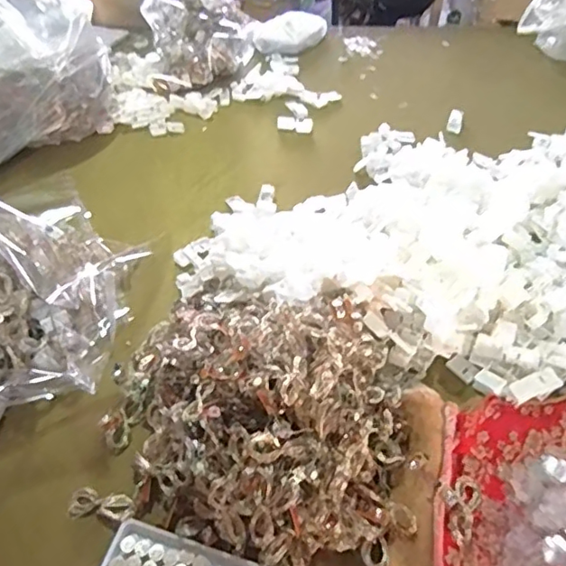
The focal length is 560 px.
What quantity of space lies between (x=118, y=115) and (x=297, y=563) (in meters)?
0.715

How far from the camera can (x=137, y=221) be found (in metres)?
0.721

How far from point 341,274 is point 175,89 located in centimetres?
57.7

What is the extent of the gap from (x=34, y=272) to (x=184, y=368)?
183 mm

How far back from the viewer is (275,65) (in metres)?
1.006

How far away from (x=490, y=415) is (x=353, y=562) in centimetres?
17.8

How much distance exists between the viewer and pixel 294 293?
0.543 meters

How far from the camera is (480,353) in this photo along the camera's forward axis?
0.556m

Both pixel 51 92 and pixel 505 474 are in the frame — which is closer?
pixel 505 474

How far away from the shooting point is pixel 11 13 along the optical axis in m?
0.780

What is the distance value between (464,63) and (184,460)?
936 millimetres

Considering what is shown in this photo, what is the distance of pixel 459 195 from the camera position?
69.0 cm

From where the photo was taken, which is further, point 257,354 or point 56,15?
point 56,15

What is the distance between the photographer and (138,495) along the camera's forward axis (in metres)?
0.446

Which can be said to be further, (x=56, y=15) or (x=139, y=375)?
(x=56, y=15)

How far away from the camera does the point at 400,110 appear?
940mm

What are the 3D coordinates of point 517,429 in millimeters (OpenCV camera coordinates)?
(198, 123, 506)

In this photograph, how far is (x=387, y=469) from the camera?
474mm

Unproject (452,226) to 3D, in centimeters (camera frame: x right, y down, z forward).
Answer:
(18.9, -6.6, 64.6)

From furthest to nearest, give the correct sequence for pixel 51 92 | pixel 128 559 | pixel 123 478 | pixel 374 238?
1. pixel 51 92
2. pixel 374 238
3. pixel 123 478
4. pixel 128 559

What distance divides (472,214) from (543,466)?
0.292m

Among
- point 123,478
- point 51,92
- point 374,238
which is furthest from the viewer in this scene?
point 51,92

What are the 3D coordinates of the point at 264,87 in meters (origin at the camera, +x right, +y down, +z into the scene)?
(-0.033, -0.346, 0.960)
